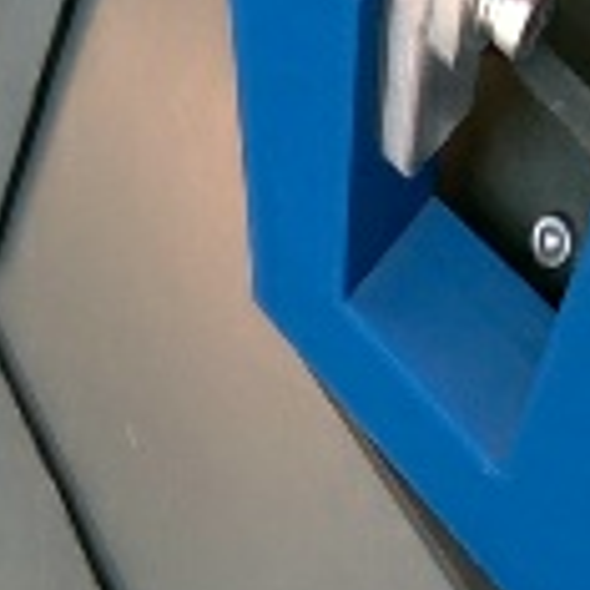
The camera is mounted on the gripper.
### Estimate how far from the lens the surface at x=395, y=562 is. Answer in mm.
236

### What is the Euclidean distance between the surface at x=224, y=451 and the surface at x=395, y=562? Answer in mm.
71

### Report the depth value at the surface at x=133, y=532. Answer in mm.
313

### distance camera the surface at x=521, y=375
Answer in mm.
163

### distance camera the surface at x=98, y=355
Answer in mm.
320

### Which of the two, the surface at x=224, y=451 or the surface at x=239, y=57, is further from the camera?
surface at x=224, y=451

### What is the depth value of the surface at x=335, y=143? Answer in mm.
139

### how far between the surface at x=521, y=375 and the surface at x=335, y=143
Answer in mm.
57

